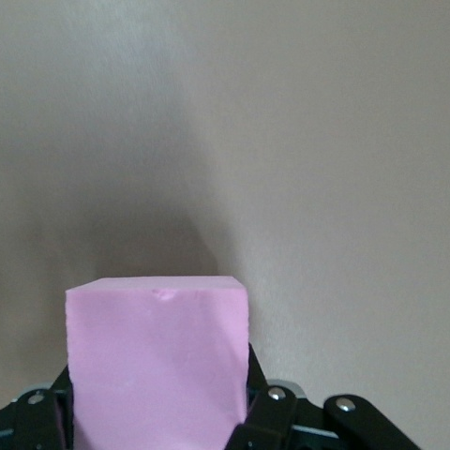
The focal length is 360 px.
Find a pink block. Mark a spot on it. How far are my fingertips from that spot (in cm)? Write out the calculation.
Where the fingertips would meet: pixel (166, 358), depth ≈ 16.4 cm
Pink block: pixel (157, 344), depth ≈ 11.5 cm
Ahead = object depth − fingertip depth = 11.5 − 16.4 = -4.9 cm
Right of the fingertips ≈ 0.0 cm
Down from the fingertips ≈ -2.2 cm
Total distance = √(ahead² + right² + down²) = √((-4.9)² + 0.0² + (-2.2)²) = 5.4 cm
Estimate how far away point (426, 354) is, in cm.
20.0
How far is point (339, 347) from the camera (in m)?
0.200
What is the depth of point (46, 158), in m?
0.208
